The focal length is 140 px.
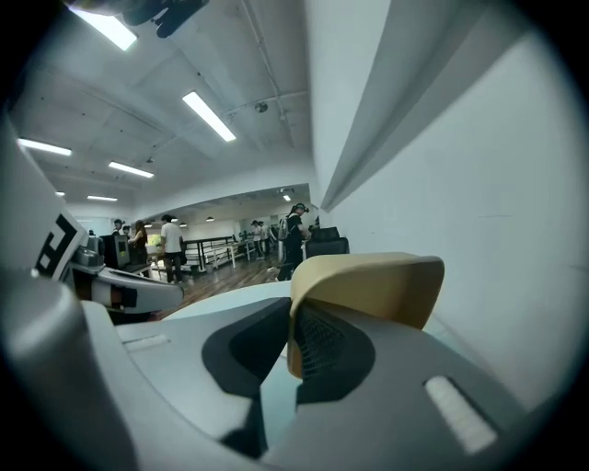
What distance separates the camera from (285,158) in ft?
10.586

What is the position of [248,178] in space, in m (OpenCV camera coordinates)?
(-1.222, -1.425, 3.373)

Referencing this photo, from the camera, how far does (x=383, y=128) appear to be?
0.498m

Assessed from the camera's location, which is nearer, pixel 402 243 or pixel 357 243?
pixel 402 243

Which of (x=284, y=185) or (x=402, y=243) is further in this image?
(x=284, y=185)

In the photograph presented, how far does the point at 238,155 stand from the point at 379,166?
3791 mm

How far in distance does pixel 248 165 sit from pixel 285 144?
1.090m

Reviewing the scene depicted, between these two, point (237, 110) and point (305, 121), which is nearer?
point (237, 110)

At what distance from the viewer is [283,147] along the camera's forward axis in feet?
10.543

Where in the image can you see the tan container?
(367,284)

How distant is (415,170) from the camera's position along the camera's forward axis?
15.47 inches

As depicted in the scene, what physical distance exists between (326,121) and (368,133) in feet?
1.973

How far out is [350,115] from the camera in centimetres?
47.8

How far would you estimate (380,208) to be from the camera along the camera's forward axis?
721 millimetres

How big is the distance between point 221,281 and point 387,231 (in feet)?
10.828

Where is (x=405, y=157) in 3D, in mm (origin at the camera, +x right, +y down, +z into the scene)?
(441, -300, 430)

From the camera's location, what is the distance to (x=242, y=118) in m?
2.119

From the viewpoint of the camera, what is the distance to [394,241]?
0.610 m
